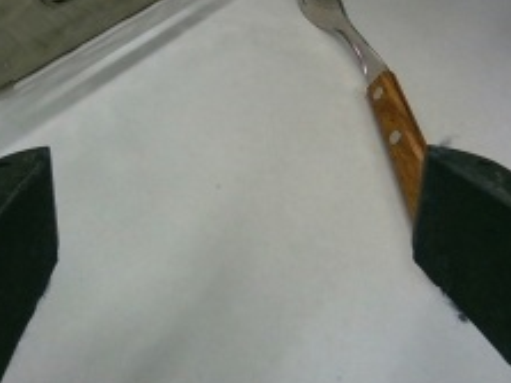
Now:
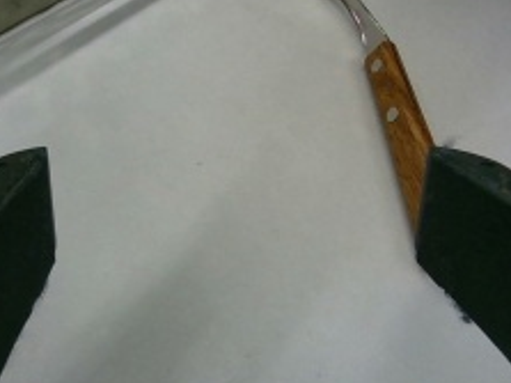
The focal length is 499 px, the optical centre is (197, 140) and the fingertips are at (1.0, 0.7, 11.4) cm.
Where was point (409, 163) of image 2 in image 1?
[412, 180]
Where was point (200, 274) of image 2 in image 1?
[222, 286]
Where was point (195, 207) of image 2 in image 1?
[216, 226]
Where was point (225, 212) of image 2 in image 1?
[243, 230]
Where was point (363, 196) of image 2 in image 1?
[371, 212]
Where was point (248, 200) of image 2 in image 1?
[264, 219]
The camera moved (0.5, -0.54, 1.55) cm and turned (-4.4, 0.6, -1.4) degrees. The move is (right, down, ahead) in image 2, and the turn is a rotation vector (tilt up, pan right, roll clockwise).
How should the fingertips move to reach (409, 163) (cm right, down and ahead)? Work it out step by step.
Same point in image 1: (412, 180)
Lens distortion: small
Without the rotation = (412, 180) rotated by (4.4, -0.6, 1.4) degrees = (405, 147)
Shift in y = 147 - 163 = -16 px
Pixels from centre = 147 - 140 = 7 px
Depth = (focal length × move down - pixels from centre × move ahead) / shift = (499 × (-0.54) - 7 × 1.55) / (-16) = (-269.46 - 10.85) / (-16) = -280.31 / (-16) = 17.5 cm
Right of the camera = (x - centre x) × depth / focal length = (409 - 197) × 17.5 / 499 = 7.4 cm
Down from the camera = (y - centre y) × depth / focal length = (163 - 140) × 17.5 / 499 = 0.8 cm
Offset = (right, down, depth) - fingertips = (7.4, 0.8, 17.5) - (1.0, 0.7, 11.4) = (6.4, 0.1, 6.1) cm
Between the fingers? no
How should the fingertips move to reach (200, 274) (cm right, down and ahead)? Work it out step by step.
Same point in image 1: (222, 286)
Lens distortion: small
Without the rotation = (222, 286) rotated by (4.4, -0.6, 1.4) degrees = (213, 246)
Shift in y = 246 - 274 = -28 px
Pixels from centre = 246 - 140 = 106 px
Depth = (focal length × move down - pixels from centre × move ahead) / shift = (499 × (-0.54) - 106 × 1.55) / (-28) = (-269.46 - 164.3) / (-28) = -433.76 / (-28) = 15.5 cm
Right of the camera = (x - centre x) × depth / focal length = (200 - 197) × 15.5 / 499 = 0.1 cm
Down from the camera = (y - centre y) × depth / focal length = (274 - 140) × 15.5 / 499 = 4.2 cm
Offset = (right, down, depth) - fingertips = (0.1, 4.2, 15.5) - (1.0, 0.7, 11.4) = (-0.9, 3.5, 4.1) cm
Between the fingers? no
